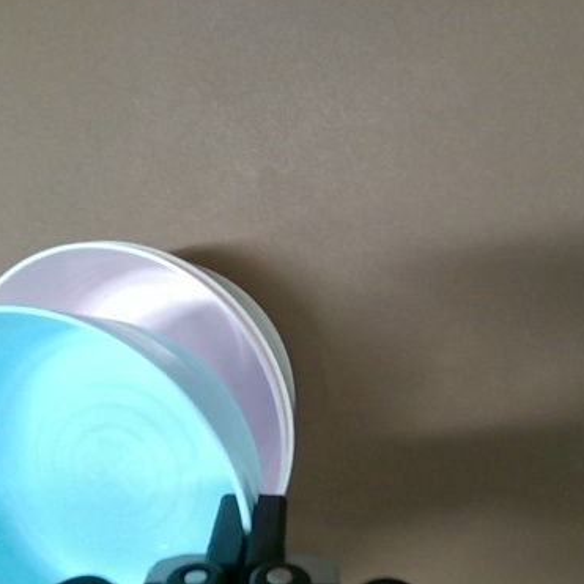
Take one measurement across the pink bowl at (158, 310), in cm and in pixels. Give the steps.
Actual size ~ 11.1 cm
Edges: (44, 252), (293, 417)
Apparent size = sqrt((293 - 44)**2 + (417 - 252)**2) = 299 px
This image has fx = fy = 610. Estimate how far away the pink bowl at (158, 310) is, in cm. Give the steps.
Distance from the camera = focal length * actual size / apparent size = 610 * 11.1 / 299 = 22.6 cm
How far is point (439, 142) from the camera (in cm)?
20.7
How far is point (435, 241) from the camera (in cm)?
21.3
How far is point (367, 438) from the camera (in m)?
0.23
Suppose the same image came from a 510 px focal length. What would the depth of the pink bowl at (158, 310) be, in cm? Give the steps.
Distance from the camera = focal length * actual size / apparent size = 510 * 11.1 / 299 = 18.9 cm
